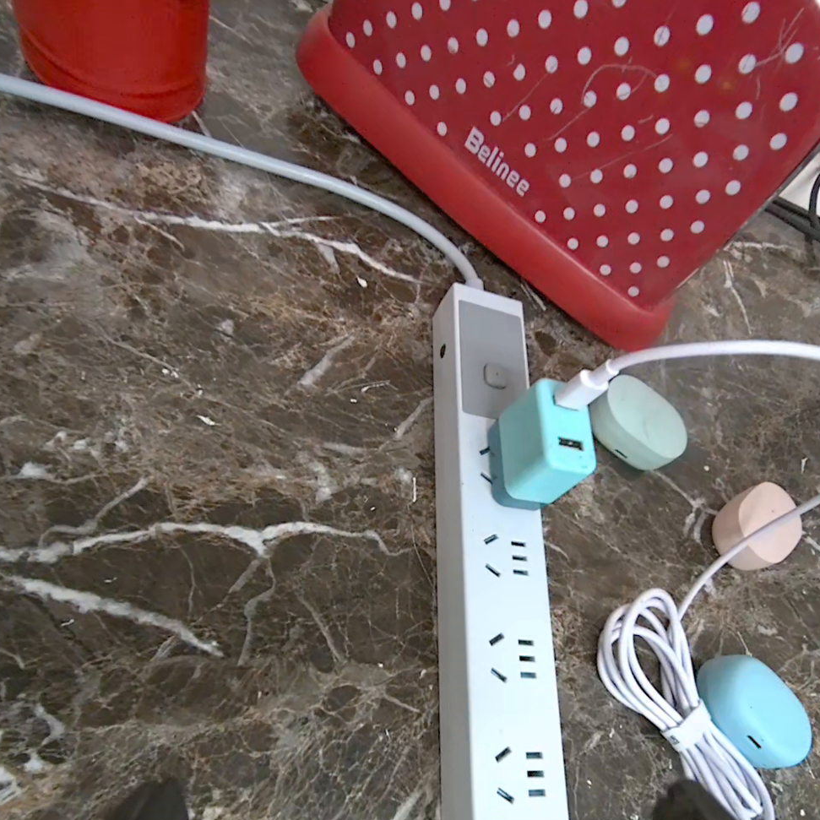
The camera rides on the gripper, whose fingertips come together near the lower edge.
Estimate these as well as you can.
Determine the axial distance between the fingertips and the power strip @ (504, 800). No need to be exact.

0.08 m

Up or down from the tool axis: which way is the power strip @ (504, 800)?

down

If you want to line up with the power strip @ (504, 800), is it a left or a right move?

right

